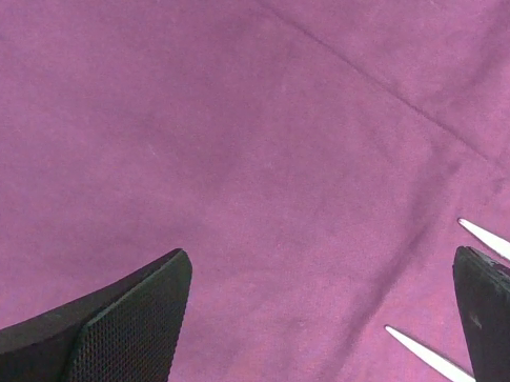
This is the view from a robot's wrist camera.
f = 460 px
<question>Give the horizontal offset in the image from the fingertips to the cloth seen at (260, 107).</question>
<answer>Left 1.2 inches.</answer>
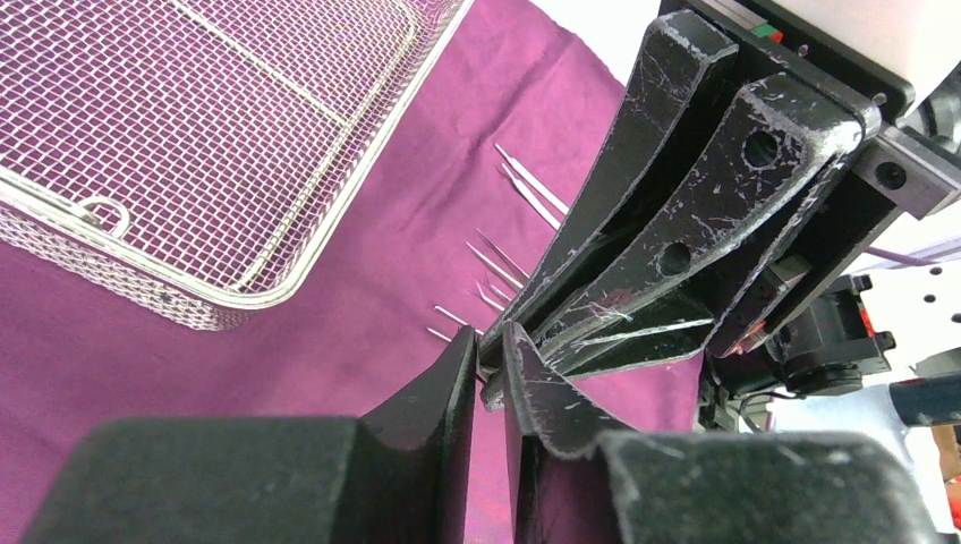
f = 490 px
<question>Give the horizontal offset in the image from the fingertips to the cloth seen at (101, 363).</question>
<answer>Left 6.7 inches.</answer>
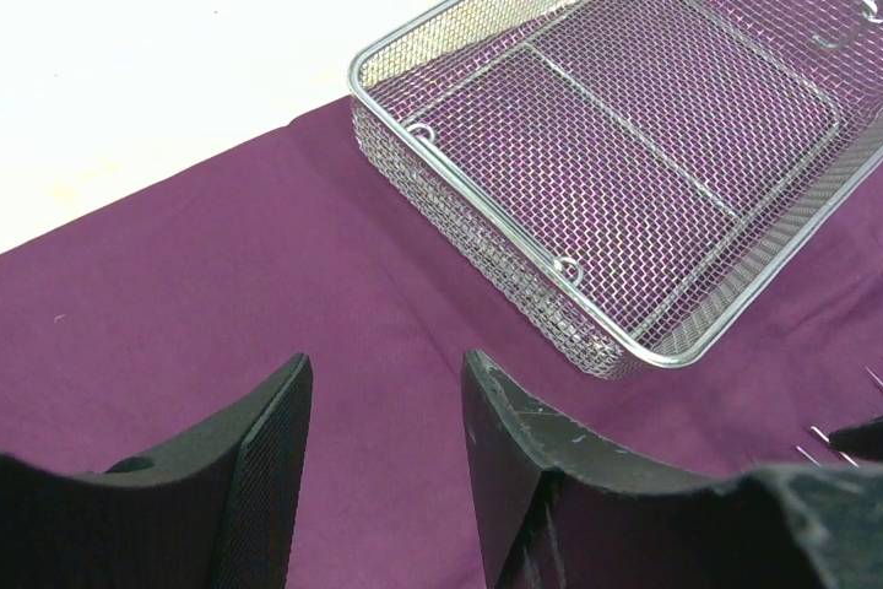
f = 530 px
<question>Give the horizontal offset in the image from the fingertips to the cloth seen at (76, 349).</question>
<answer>Left 7.0 inches.</answer>
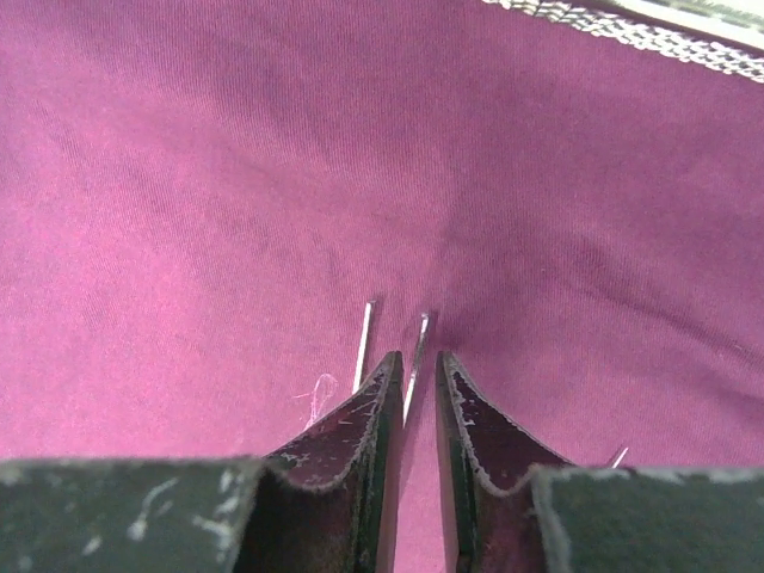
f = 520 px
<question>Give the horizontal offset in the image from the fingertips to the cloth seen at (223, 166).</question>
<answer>Left 2.2 inches.</answer>
